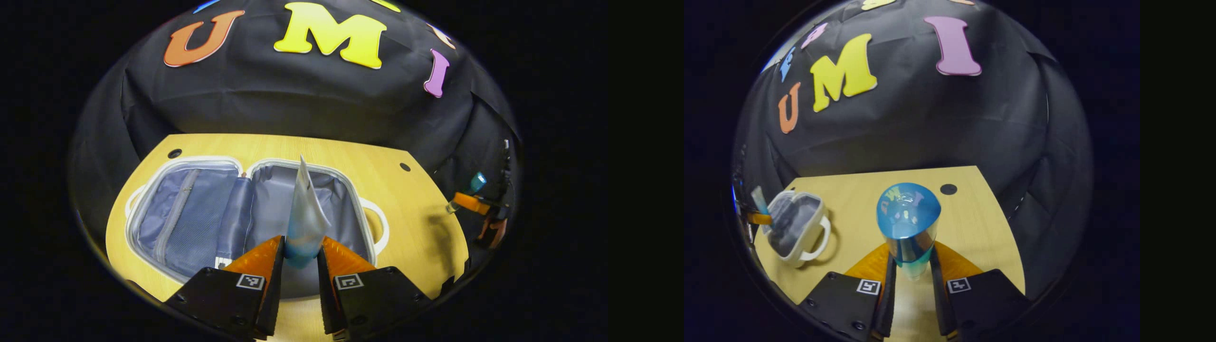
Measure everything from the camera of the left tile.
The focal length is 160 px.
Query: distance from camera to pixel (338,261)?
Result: 90 mm
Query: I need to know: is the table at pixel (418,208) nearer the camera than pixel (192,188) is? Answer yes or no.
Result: No
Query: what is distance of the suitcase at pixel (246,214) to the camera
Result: 209 mm
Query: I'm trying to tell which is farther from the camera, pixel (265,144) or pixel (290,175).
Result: Pixel (265,144)
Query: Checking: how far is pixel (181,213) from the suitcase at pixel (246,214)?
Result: 128 mm
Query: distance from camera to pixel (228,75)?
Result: 319 mm
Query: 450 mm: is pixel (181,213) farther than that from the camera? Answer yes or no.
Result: No
